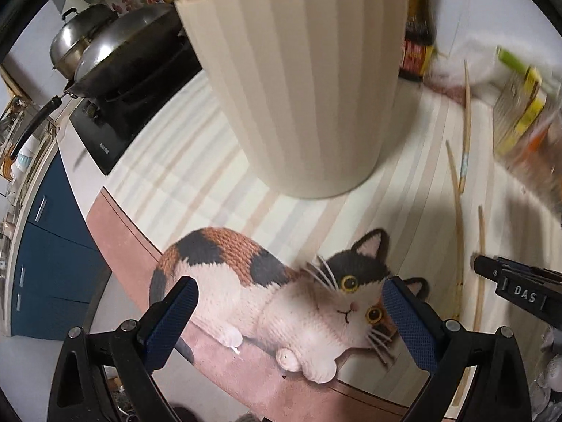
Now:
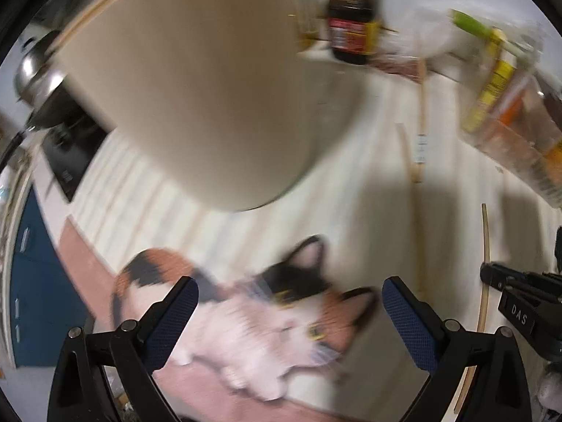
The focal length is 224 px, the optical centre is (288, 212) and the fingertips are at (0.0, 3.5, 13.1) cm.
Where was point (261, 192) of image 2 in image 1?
[334, 185]
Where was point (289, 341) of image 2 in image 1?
[348, 323]
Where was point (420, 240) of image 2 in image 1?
[460, 241]
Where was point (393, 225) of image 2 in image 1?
[440, 226]
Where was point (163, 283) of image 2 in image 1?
[220, 263]
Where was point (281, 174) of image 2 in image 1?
[354, 172]
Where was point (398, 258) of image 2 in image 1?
[443, 253]
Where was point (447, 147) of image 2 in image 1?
[483, 166]
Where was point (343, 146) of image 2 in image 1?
[401, 153]
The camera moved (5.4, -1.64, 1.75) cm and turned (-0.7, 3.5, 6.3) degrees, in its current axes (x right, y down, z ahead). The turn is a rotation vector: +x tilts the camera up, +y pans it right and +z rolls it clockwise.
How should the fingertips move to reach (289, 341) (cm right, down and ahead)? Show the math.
In image 1: (348, 323)
Lens distortion: too large to triangulate
Depth ≈ 17.0 cm
Right of the camera ≈ 0.0 cm
Down from the camera ≈ 11.0 cm
From the fingertips = (right, down, depth) - fingertips = (0.0, 11.0, 17.0) - (0.0, 3.5, 13.1) = (0.0, 7.5, 3.9) cm
Between the fingers? no
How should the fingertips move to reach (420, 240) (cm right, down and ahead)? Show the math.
In image 1: (460, 241)
Lens distortion: too large to triangulate
Depth ≈ 18.3 cm
Right of the camera ≈ 12.4 cm
Down from the camera ≈ 2.7 cm
From the fingertips = (right, down, depth) - fingertips = (12.4, 2.7, 18.3) - (0.0, 3.5, 13.1) = (12.4, -0.8, 5.2) cm
Between the fingers? no
